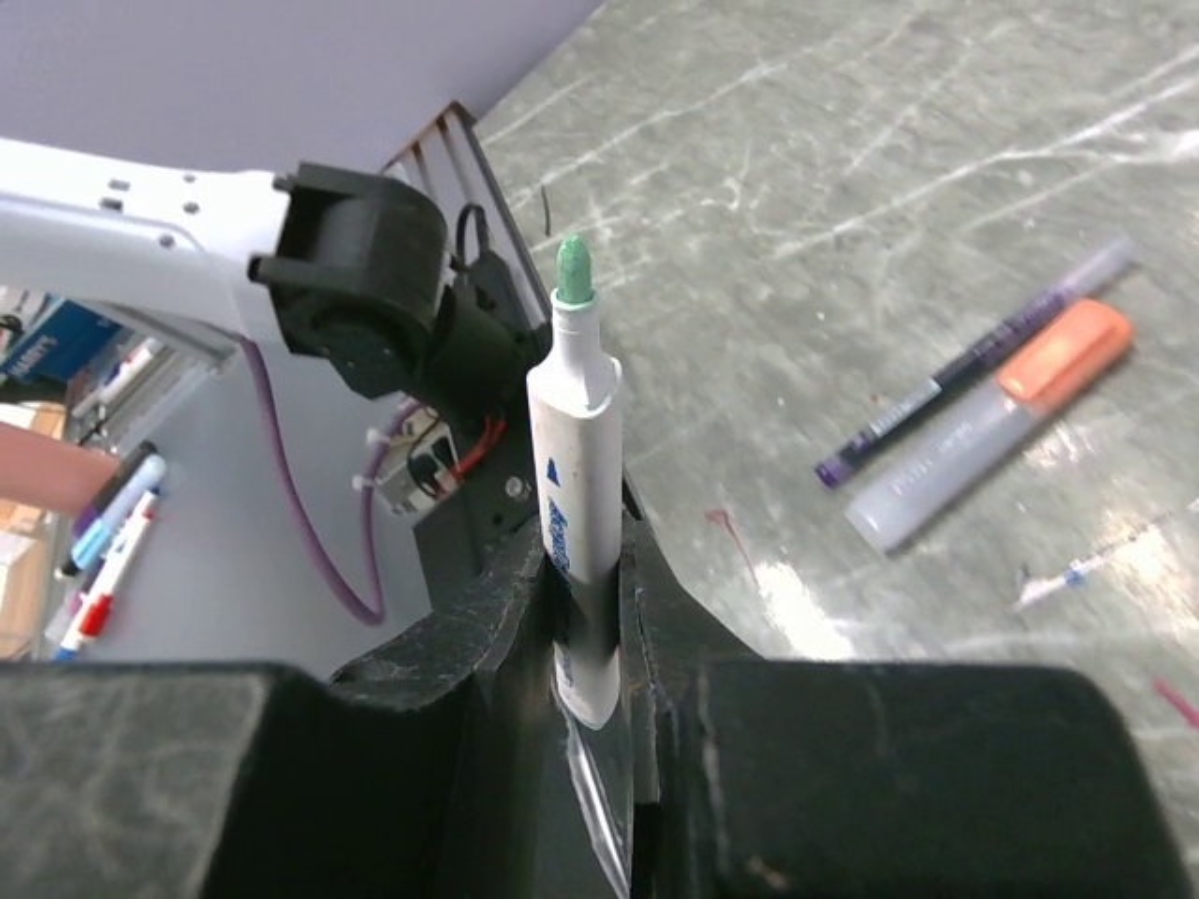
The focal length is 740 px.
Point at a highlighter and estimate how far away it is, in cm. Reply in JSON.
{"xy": [1001, 412], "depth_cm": 26.4}
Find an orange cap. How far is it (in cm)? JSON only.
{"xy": [1089, 336], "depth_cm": 25.4}
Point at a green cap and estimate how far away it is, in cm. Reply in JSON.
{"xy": [576, 291], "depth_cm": 8.8}
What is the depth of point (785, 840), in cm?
2.9
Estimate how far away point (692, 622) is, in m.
0.091
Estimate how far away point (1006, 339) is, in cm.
27.8
